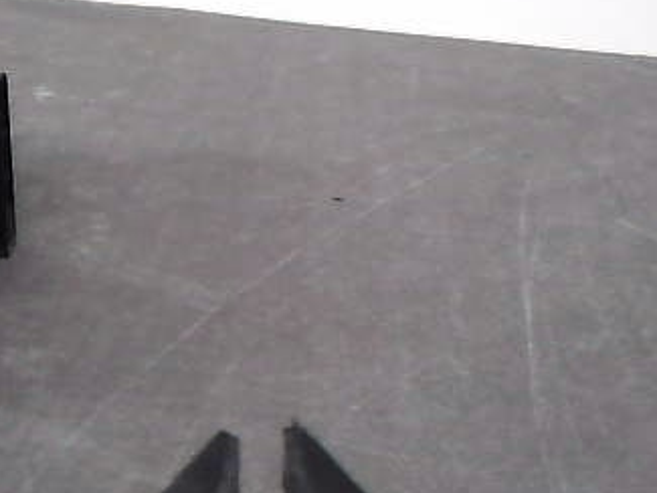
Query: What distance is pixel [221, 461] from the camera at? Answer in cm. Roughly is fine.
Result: 11 cm
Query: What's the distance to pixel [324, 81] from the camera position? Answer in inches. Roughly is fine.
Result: 24 in
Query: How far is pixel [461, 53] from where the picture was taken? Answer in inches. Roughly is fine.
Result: 27 in
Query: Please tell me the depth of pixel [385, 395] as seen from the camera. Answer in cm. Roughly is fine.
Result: 34 cm
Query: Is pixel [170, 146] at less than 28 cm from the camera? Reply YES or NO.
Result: NO
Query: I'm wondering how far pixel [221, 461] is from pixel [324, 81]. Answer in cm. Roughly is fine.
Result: 51 cm
